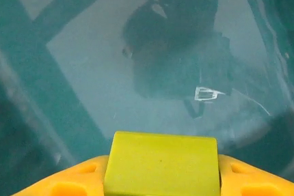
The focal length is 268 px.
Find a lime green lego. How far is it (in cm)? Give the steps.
Position in the image: (162, 171)
Endpoints: (104, 184), (219, 184)
Apparent span = 219 - 104 = 115 px
Real span ~ 3.0 cm
Depth = focal length * real span / apparent span = 268 * 3.0 / 115 = 7.0 cm
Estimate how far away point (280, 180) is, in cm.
7.3
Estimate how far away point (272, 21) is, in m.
0.123
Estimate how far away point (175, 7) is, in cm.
13.0
